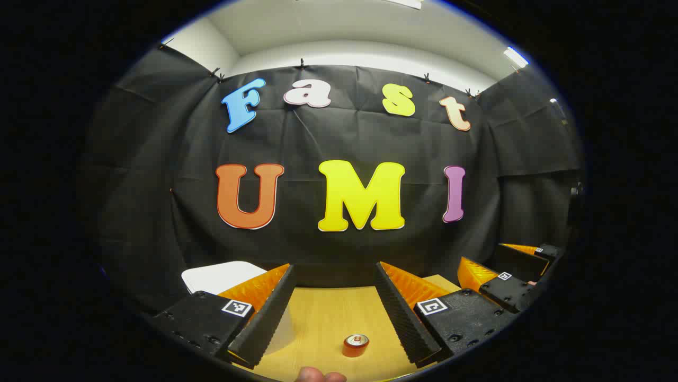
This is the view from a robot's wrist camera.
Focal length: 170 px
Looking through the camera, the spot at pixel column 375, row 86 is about 25.6 inches away.
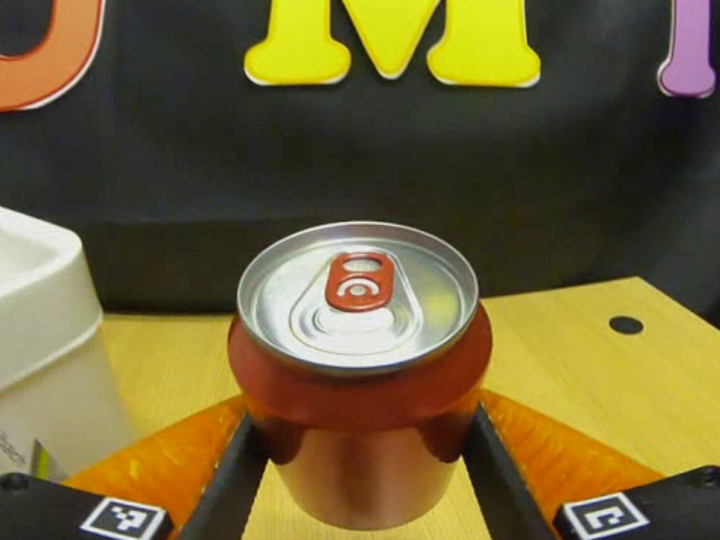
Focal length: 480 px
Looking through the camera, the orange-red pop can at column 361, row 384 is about 3.7 inches away.
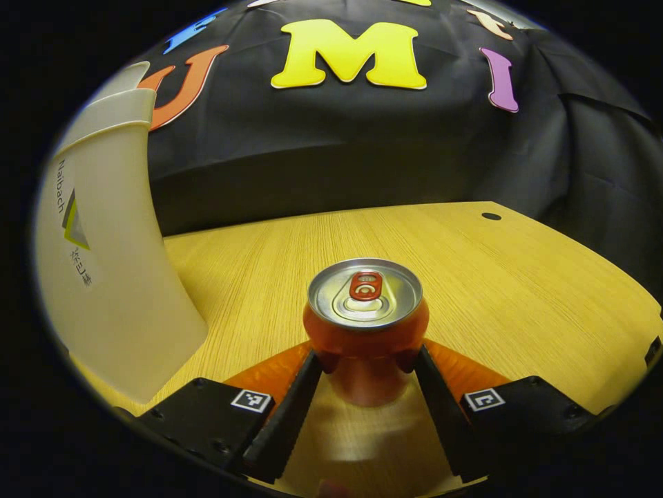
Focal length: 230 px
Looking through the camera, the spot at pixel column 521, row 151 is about 16.0 inches away.
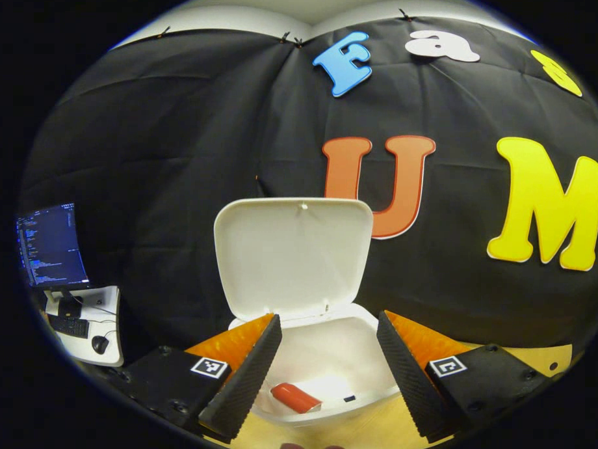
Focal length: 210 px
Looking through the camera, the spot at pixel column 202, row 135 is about 24.0 inches away.
